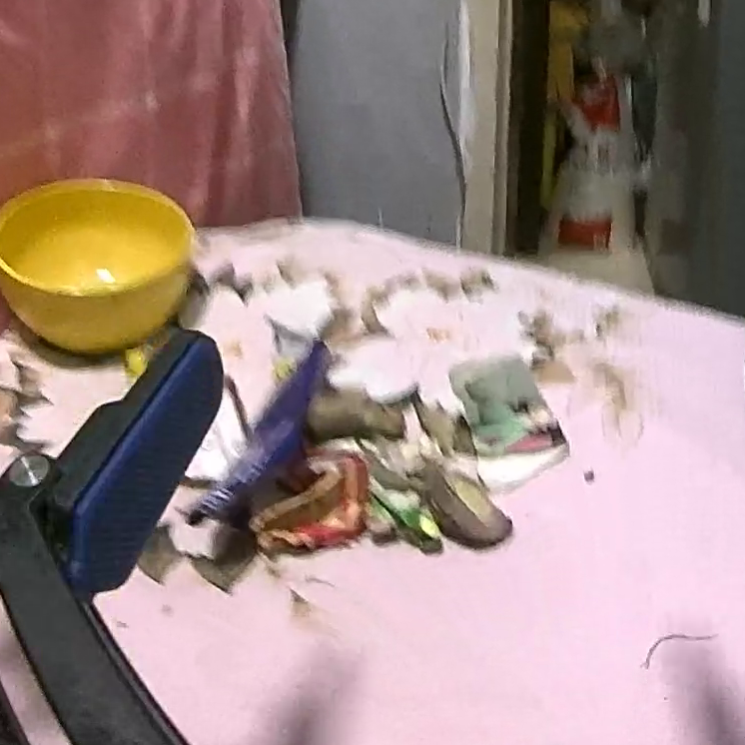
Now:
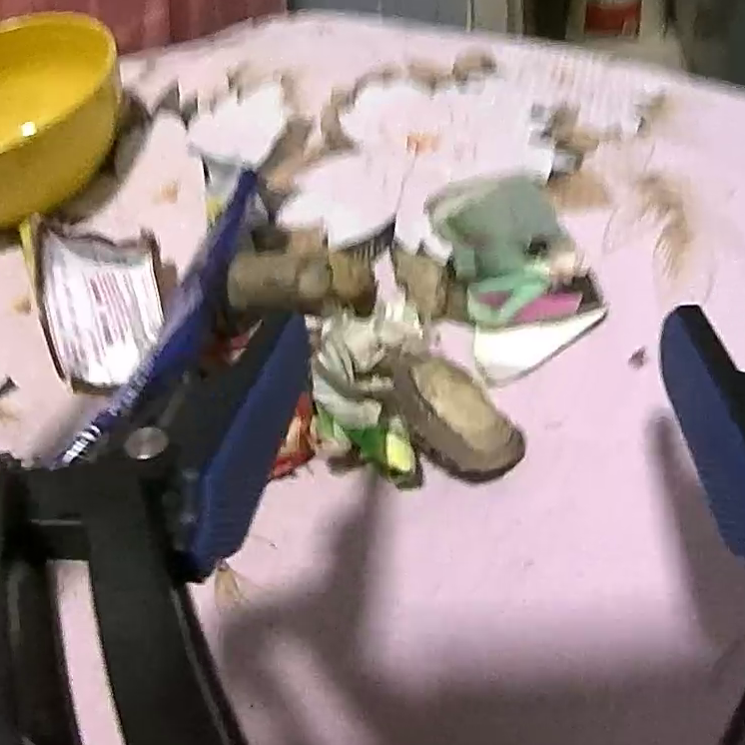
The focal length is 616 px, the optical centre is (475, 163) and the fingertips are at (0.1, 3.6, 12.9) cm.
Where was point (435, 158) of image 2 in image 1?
[449, 345]
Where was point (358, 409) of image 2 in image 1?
[402, 498]
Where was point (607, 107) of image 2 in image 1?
[574, 316]
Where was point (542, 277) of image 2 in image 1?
[525, 425]
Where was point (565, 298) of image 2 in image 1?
[541, 438]
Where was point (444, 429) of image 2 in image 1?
[464, 508]
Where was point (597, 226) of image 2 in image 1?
[563, 395]
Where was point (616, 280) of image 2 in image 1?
[575, 429]
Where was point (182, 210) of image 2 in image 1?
[247, 364]
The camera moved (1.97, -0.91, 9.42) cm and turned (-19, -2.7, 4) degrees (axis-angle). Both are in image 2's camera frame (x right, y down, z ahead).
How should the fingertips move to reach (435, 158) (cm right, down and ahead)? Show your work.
Same point in image 1: (449, 345)
Lens distortion: small
With the camera's turn undone = (449, 345) rotated by (19, 2.7, -4) degrees = (484, 136)
Disparity in x = 484 − 435 = 49 px
Pixels from centre = 484 − 475 = 9 px
Depth = (focal length × move right − pixels from centre × move ahead) / disparity = (616 × 1.97 − 9 × 9.42) / 49 = (1213.52 − 84.78) / 49 = 1128.74 / 49 = 23.0 cm
Right of the camera = (x − centre x) × depth / focal length = (435 − 475) × 23.0 / 616 = -1.5 cm
Down from the camera = (y − centre y) × depth / focal length = (158 − 163) × 23.0 / 616 = -0.2 cm
Offset = (right, down, depth) − fingertips = (-1.5, -0.2, 23.0) − (0.1, 3.6, 12.9) = (-1.6, -3.8, 10.1) cm
Between the fingers? no
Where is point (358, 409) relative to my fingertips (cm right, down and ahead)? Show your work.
Same point in image 1: (402, 498)
Lens distortion: too large to triangulate
Depth by eye ≈ 14.8 cm
Right of the camera ≈ -3.0 cm
Down from the camera ≈ 6.4 cm
Offset = (right, down, depth) − fingertips = (-3.0, 6.4, 14.8) − (0.1, 3.6, 12.9) = (-3.1, 2.8, 1.9) cm
Between the fingers? no
